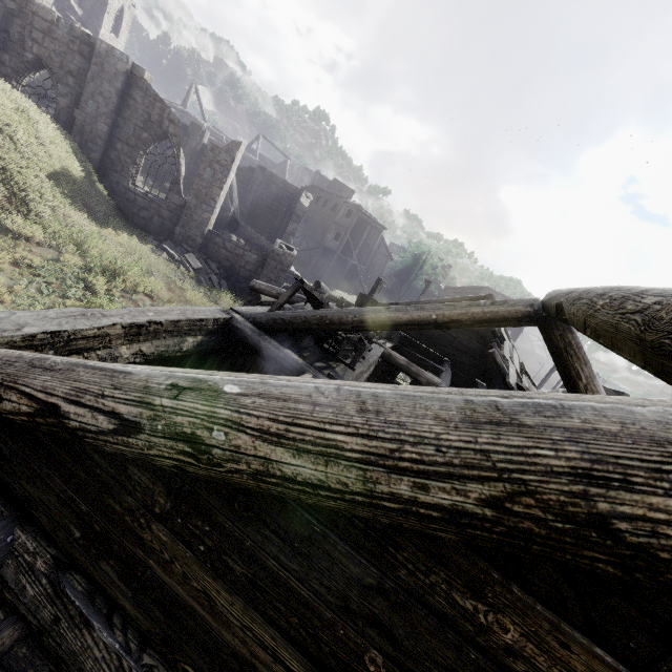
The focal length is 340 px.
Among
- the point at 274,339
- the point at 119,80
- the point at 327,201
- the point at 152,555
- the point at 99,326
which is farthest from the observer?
the point at 327,201

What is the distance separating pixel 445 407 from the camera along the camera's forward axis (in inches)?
36.1

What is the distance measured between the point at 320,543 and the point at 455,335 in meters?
14.0

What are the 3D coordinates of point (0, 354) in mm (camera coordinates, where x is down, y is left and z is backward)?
(103, 1874, -1877)

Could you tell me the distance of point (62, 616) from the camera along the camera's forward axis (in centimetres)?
178

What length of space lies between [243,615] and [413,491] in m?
1.19

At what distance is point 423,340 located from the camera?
1470cm

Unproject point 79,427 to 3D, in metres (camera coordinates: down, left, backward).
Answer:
(0.38, 1.07, -1.41)

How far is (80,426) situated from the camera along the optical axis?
4.59 ft

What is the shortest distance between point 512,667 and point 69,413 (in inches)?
73.3

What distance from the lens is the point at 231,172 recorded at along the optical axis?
1698cm

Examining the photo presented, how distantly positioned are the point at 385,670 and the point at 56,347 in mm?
4244

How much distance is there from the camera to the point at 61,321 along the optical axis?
373 centimetres

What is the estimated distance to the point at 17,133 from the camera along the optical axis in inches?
425

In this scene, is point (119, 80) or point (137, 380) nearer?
point (137, 380)

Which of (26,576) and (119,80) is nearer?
(26,576)

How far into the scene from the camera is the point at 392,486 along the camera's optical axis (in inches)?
34.4

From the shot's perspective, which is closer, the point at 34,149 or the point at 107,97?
the point at 34,149

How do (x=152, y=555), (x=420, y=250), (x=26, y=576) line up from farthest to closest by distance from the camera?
(x=420, y=250) > (x=26, y=576) > (x=152, y=555)

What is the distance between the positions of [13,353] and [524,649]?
2.66 metres

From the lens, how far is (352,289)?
4334cm

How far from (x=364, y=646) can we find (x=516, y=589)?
0.64 metres

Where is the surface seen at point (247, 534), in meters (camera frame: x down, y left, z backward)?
(0.81, 0.36, -1.37)
